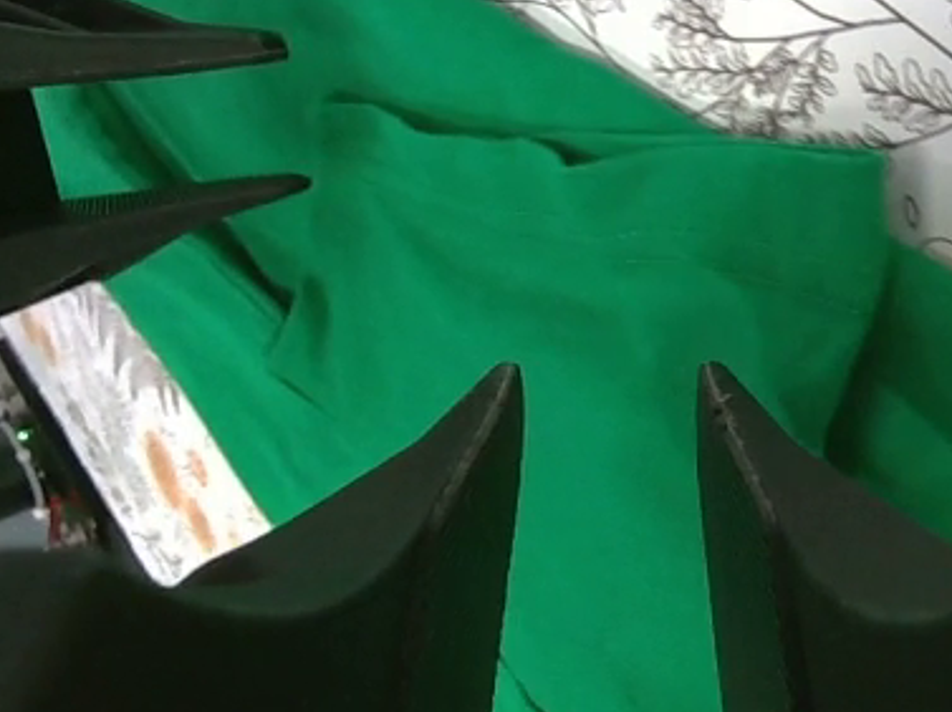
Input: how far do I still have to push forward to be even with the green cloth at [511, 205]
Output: 2.4 in
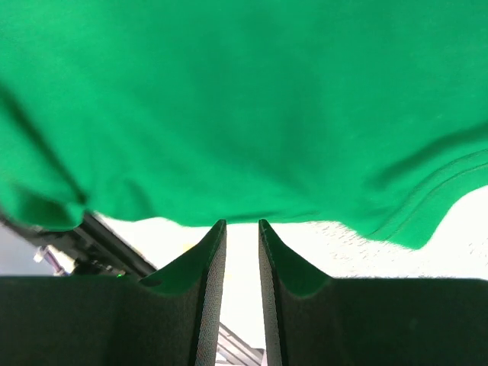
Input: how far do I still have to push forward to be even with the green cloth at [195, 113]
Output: 2.0 in
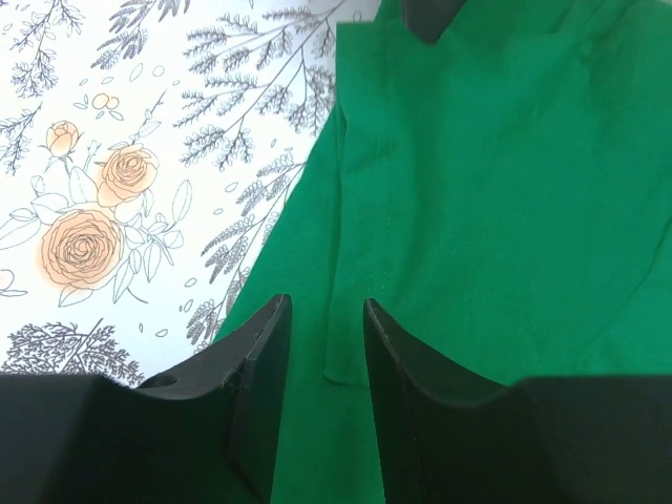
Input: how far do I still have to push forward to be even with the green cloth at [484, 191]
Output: 2.2 in
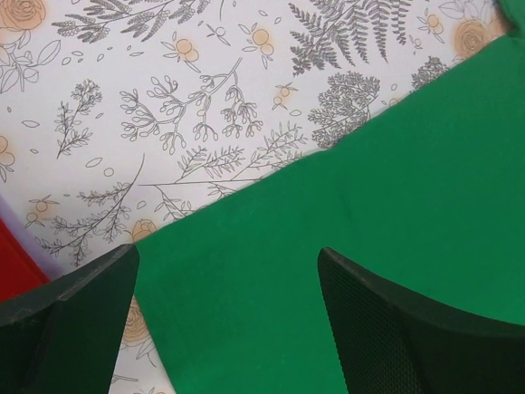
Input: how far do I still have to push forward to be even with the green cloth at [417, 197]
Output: 4.5 in
